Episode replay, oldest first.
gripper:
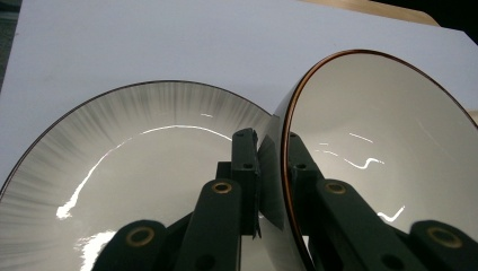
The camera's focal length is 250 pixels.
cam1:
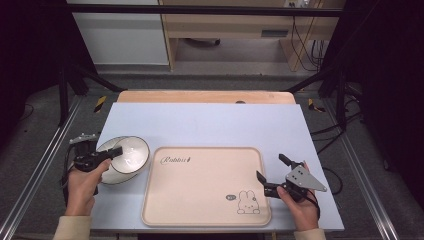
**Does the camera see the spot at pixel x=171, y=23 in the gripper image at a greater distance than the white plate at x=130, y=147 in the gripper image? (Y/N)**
Y

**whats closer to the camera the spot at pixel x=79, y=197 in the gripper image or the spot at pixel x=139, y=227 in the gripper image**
the spot at pixel x=139, y=227 in the gripper image

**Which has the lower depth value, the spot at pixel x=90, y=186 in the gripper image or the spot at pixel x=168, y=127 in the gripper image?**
the spot at pixel x=90, y=186 in the gripper image

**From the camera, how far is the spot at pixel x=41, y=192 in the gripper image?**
129 mm

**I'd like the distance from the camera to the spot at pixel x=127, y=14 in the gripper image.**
249 mm

